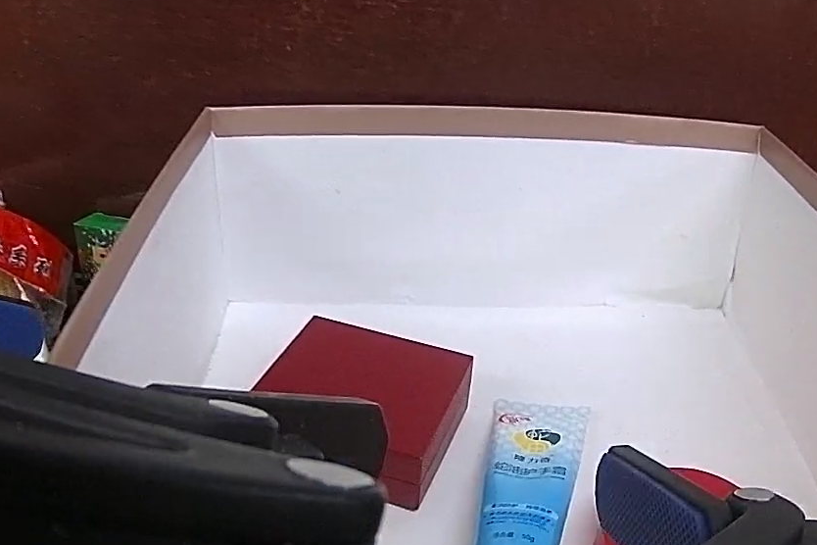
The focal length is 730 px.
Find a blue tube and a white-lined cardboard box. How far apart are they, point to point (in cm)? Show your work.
Blue tube: pixel (535, 447), depth ≈ 30.5 cm
White-lined cardboard box: pixel (665, 274), depth ≈ 39.4 cm
Offset across the image ≈ 12.4 cm
Depth offset = 39.4 − 30.5 = 8.9 cm
Distance = √(offset across the image² + depth offset²) = √(12.4² + 8.9²) = 15.3 cm
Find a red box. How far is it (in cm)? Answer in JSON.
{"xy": [420, 385], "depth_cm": 30.9}
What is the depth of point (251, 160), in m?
0.36
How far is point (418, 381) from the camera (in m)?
0.31
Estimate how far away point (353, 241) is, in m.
0.39
